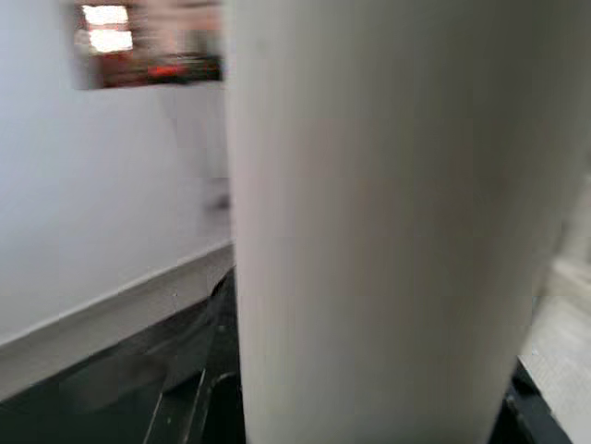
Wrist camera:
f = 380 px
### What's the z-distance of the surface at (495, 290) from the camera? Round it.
~5cm

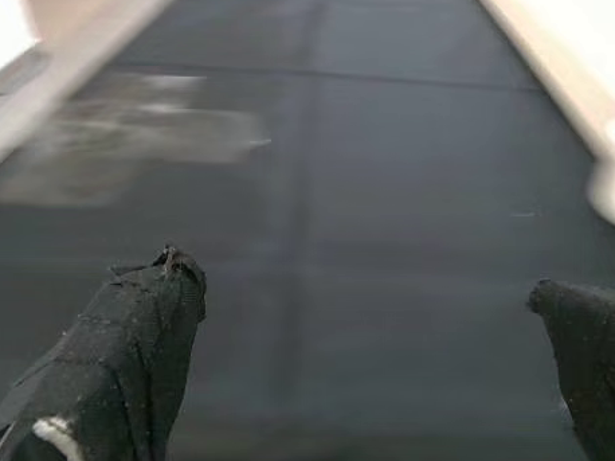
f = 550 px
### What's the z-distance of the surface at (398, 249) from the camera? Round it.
~26cm

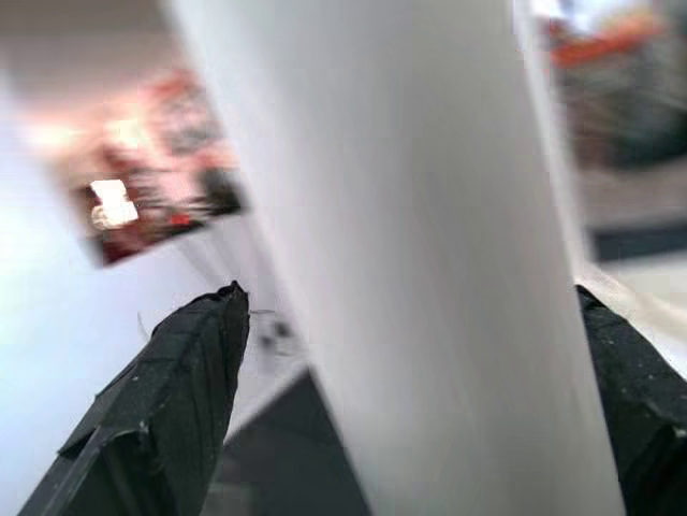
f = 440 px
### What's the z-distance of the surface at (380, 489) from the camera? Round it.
~7cm

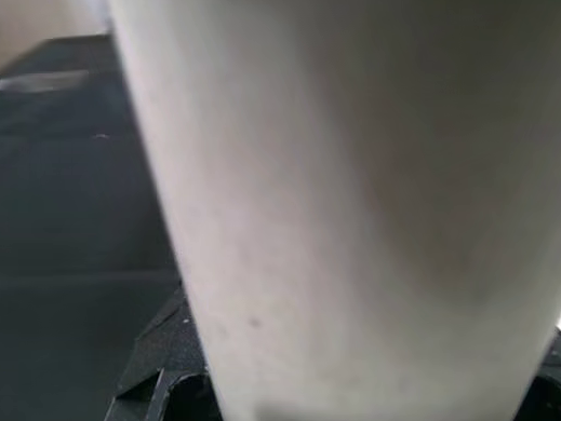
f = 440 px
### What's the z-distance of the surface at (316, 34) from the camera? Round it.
~4cm

